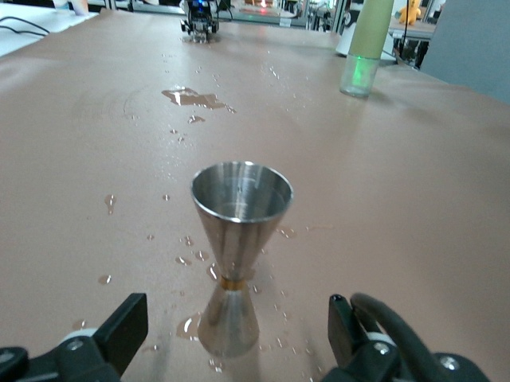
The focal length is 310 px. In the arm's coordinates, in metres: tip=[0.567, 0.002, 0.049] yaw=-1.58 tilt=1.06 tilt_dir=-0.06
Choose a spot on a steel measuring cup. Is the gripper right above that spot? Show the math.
Steel measuring cup: at (237, 252)
Going straight down, the gripper lands at: (238, 310)
Gap right in the picture ~ -0.002 m
Gap up in the picture ~ 0.004 m
Picture right, in the arm's axes = (cos(yaw), sin(yaw)) = (cos(-1.58), sin(-1.58)) = (-0.009, -1.000)
Picture up, in the arm's axes = (-sin(yaw), cos(yaw)) = (1.000, -0.009)
Move = gap right * picture right + gap up * picture up = -0.002 * (-0.009, -1.000) + 0.004 * (1.000, -0.009) = (0.004, 0.002) m
Goal = tip + move = (0.567, 0.002) + (0.004, 0.002) = (0.571, 0.004) m
Length of the move = sqrt(0.004**2 + 0.002**2) = 0.004 m
Lined up (within 0.02 m)? 0.004 < 0.02, so yes
